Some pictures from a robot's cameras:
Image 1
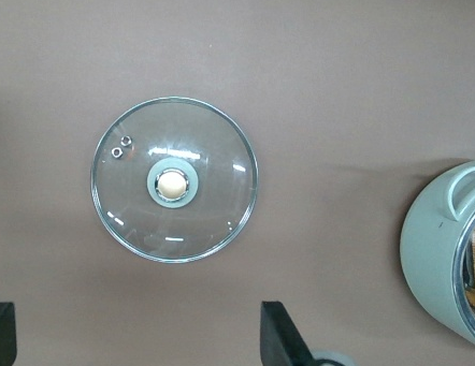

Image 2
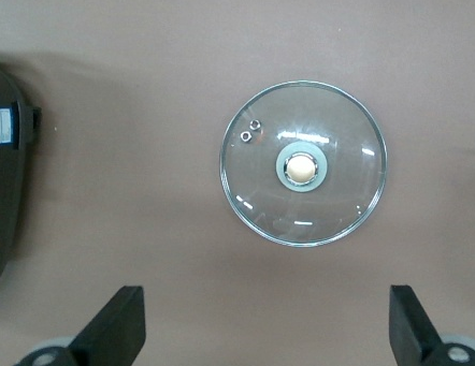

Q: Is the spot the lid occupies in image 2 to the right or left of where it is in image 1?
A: right
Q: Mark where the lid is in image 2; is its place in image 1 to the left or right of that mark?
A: left
